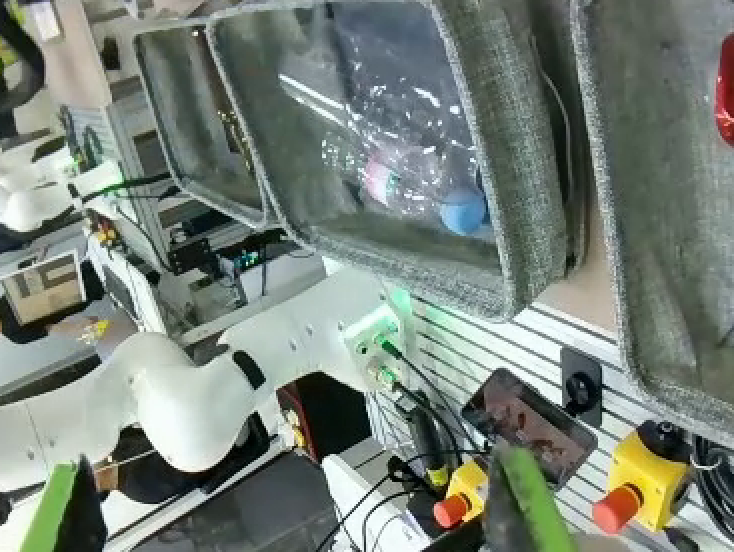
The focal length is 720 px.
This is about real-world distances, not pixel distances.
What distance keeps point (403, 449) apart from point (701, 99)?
3.096 feet

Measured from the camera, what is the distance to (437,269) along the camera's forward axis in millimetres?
529

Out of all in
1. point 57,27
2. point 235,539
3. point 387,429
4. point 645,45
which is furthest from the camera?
point 235,539

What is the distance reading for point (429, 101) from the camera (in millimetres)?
538

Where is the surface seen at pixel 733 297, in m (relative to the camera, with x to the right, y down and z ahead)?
(0.204, 0.011, 0.367)

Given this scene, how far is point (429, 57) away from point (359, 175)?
136mm

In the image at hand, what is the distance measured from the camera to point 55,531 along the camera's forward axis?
10.6 centimetres

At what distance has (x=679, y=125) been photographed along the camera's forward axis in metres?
0.347

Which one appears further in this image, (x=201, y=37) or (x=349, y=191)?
(x=201, y=37)

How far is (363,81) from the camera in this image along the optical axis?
22.85 inches

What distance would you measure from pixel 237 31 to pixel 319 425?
1968mm

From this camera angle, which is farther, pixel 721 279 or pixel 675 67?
pixel 721 279

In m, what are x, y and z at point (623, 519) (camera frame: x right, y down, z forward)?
(0.248, 0.227, 0.633)

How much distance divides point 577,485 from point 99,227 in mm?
2062

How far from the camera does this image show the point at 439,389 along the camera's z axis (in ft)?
3.355

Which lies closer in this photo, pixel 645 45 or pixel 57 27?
pixel 645 45

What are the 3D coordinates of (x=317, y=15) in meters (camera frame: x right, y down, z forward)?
(-0.039, -0.225, 0.595)

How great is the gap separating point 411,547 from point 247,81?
792 millimetres

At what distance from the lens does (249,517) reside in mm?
4426

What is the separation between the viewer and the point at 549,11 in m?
0.394

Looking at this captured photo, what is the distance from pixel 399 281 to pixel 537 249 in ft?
0.503

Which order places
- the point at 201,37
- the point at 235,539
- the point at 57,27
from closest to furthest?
the point at 201,37 → the point at 57,27 → the point at 235,539

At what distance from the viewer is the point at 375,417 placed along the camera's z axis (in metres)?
1.203
